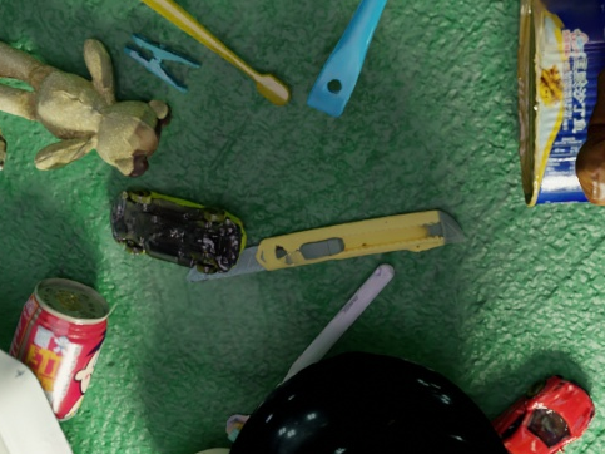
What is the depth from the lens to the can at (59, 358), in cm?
88.5
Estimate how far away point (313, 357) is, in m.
0.861
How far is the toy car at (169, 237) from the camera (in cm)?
85.2
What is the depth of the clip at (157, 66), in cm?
82.1
